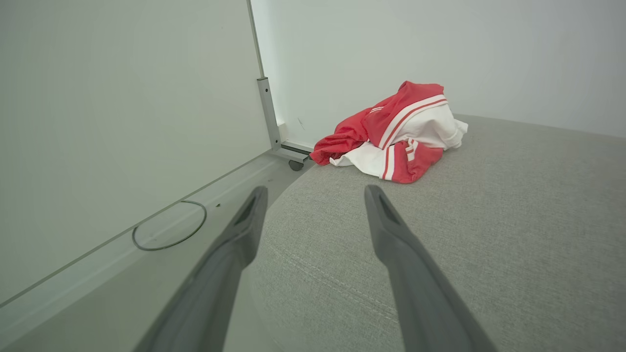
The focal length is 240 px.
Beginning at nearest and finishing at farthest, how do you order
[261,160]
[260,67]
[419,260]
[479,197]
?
[419,260], [479,197], [260,67], [261,160]

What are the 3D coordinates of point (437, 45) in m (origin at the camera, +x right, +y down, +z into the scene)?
(0.340, -0.383, 0.629)

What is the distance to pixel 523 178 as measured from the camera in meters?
0.293

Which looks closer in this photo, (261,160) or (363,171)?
(363,171)

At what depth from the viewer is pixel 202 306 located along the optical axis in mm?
58

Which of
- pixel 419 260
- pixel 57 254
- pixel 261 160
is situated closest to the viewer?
pixel 419 260

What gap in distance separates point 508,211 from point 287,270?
0.853ft

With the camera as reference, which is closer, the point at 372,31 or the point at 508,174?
the point at 508,174

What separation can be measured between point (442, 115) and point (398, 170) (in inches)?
4.20

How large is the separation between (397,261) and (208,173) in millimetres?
878

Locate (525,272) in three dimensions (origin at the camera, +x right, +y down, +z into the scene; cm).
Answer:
(19.4, 7.8, 20.8)

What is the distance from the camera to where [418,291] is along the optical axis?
0.067 metres

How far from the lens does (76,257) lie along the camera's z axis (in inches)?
24.35

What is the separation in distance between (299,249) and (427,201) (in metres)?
0.168

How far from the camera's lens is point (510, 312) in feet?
0.618

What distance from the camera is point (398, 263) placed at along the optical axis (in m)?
0.078

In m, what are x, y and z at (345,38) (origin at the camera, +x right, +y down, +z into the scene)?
(0.107, -0.483, 0.763)

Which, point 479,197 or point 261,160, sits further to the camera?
point 261,160

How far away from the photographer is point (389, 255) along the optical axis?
85 millimetres

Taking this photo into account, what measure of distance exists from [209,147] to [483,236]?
822 millimetres

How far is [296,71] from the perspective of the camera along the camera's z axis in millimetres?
930

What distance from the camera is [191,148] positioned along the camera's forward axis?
785 mm

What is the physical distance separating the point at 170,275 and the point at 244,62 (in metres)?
0.729
